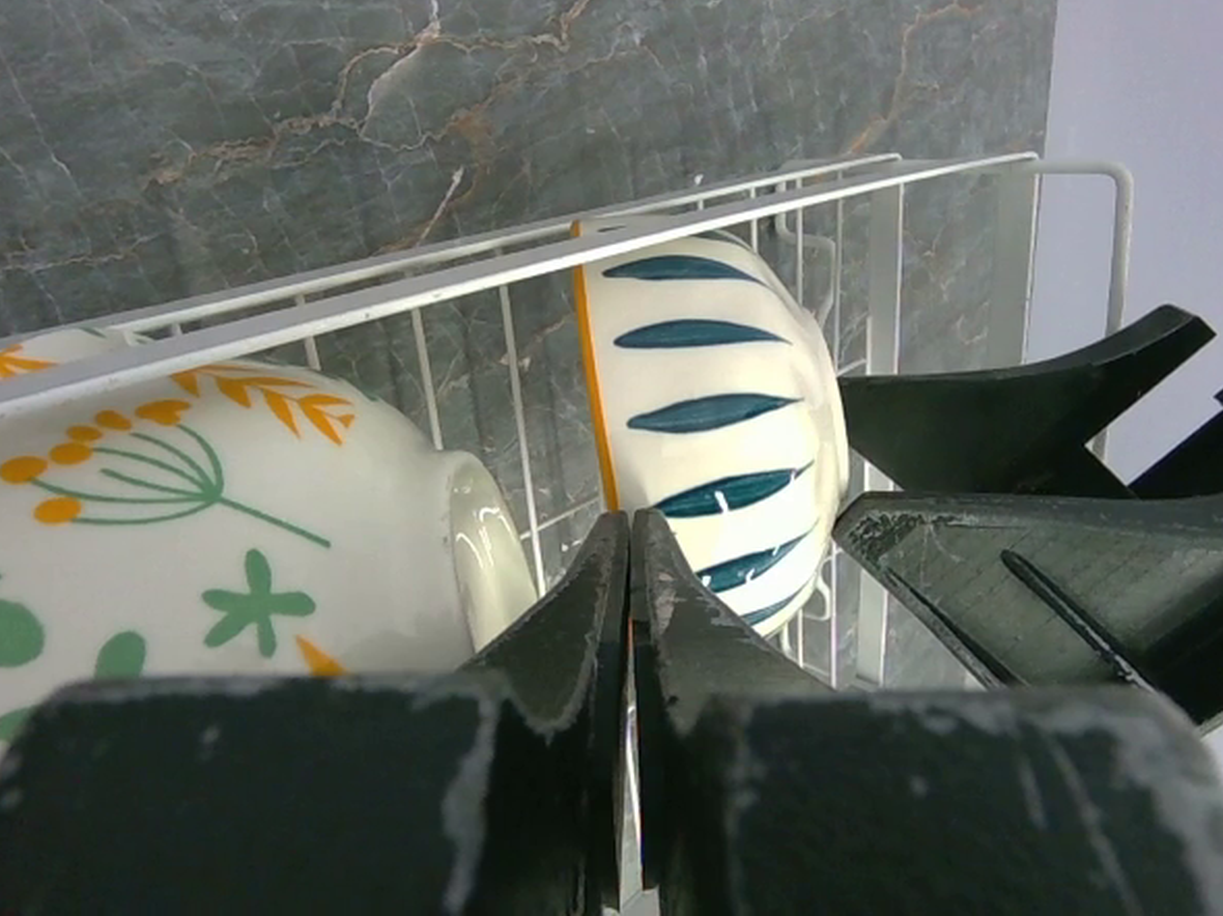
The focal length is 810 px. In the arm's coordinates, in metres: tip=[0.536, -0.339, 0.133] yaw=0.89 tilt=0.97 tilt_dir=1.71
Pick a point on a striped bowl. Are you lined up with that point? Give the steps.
Striped bowl: pixel (718, 419)
Going straight down, the gripper lands at: (338, 420)
Offset right in the picture: about 0.020 m
Offset up in the picture: about 0.016 m
Picture right, in the arm's axes = (cos(yaw), sin(yaw)) = (cos(0.89), sin(0.89)) = (0.629, 0.777)
Picture up, in the arm's axes = (-sin(yaw), cos(yaw)) = (-0.777, 0.629)
Move = offset right * picture right + offset up * picture up = 0.020 * (0.629, 0.777) + 0.016 * (-0.777, 0.629) = (0.000, 0.026) m
Target = tip + move = (0.536, -0.339) + (0.000, 0.026) = (0.536, -0.313) m
Distance to move = sqrt(0.000^2 + 0.026^2) = 0.026 m
Lined up (within 0.02 m)? 0.026 >= 0.02, so no
